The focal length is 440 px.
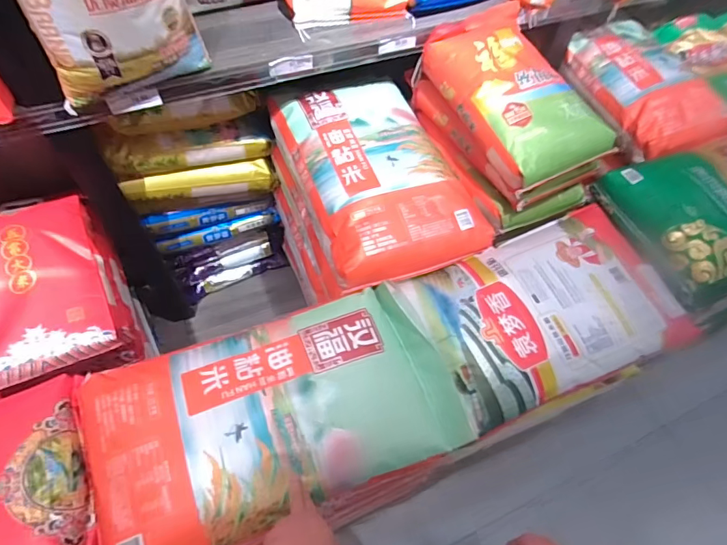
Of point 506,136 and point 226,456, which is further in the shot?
point 506,136

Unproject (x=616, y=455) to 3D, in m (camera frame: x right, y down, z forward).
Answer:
(0.894, 0.647, 1.557)

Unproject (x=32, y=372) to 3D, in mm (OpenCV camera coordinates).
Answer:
(-692, 209, 921)

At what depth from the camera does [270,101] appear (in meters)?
1.146

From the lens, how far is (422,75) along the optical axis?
112.8 centimetres

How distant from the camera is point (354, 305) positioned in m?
0.917

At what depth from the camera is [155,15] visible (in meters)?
0.767

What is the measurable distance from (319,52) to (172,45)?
0.316m

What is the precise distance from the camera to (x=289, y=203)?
125.3 cm

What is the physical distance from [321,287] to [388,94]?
0.530 m

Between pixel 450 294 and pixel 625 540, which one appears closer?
pixel 450 294

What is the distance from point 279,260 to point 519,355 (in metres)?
1.030

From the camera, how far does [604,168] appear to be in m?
1.234

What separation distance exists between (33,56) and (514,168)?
94.1cm

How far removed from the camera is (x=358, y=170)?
0.995m

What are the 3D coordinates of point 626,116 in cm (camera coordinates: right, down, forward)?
(72.2, -42.9, 121.1)

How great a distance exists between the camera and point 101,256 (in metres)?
1.079

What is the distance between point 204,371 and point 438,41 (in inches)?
35.69

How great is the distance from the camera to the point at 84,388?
0.799m

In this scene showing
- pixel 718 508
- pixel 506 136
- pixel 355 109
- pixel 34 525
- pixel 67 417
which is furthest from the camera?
pixel 718 508

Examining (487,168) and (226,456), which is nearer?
(226,456)

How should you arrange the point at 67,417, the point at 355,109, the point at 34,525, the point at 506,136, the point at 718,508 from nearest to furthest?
the point at 34,525 < the point at 67,417 < the point at 506,136 < the point at 355,109 < the point at 718,508

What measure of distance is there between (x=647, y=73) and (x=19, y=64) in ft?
4.915
